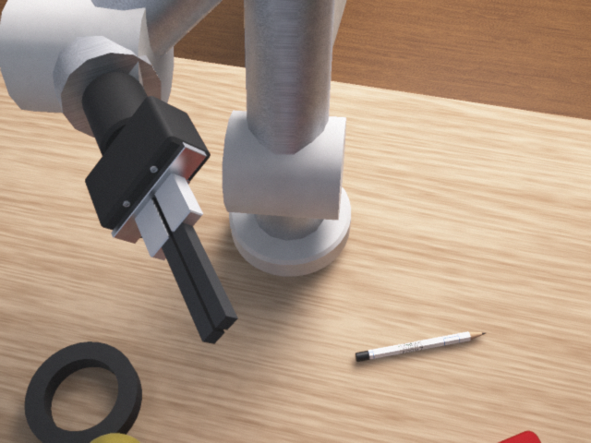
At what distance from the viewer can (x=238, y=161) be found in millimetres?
688

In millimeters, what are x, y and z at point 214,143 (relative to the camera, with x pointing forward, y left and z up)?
(914, 107, 103)

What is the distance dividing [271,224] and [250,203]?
6.6cm

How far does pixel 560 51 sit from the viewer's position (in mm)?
2047

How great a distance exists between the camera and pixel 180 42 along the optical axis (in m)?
2.112

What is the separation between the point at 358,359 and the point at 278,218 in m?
0.174

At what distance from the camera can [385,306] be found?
778 mm

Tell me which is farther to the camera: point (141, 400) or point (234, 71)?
point (234, 71)

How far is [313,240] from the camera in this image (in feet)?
2.583

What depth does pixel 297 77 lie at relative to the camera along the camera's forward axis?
641 mm

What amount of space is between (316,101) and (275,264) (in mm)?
203

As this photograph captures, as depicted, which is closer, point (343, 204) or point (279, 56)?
point (279, 56)

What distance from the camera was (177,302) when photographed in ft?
2.587

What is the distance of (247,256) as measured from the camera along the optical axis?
31.35 inches

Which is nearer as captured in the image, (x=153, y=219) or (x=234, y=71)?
(x=153, y=219)

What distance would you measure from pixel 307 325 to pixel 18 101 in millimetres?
375

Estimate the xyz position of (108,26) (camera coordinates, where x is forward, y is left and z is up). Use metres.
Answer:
(0.565, 0.153, 0.159)
